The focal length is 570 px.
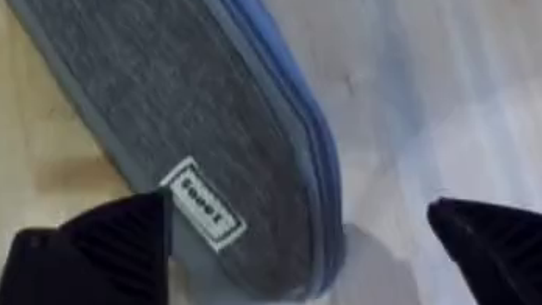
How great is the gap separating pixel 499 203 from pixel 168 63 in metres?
0.198

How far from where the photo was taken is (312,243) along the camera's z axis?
0.662ft

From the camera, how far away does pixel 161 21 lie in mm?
201

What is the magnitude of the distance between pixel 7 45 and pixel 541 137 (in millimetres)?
288

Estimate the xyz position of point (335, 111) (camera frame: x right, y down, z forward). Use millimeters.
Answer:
(33, -21, 309)

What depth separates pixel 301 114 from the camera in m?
0.187

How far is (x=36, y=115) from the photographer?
0.261m

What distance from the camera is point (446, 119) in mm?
326

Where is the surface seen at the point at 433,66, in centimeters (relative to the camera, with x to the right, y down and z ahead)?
(8.8, -4.7, 33.6)

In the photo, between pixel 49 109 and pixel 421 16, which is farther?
pixel 421 16

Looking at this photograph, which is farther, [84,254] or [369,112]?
[369,112]

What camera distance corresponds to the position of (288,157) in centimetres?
19.3

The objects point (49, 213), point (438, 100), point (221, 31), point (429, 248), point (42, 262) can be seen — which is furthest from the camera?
point (438, 100)

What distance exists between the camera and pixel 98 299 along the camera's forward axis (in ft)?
0.419

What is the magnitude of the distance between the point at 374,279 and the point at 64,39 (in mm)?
185

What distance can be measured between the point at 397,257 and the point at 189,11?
0.167 meters

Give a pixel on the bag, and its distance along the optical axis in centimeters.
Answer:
[167,73], 21.1 centimeters

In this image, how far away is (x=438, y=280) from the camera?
0.293 meters
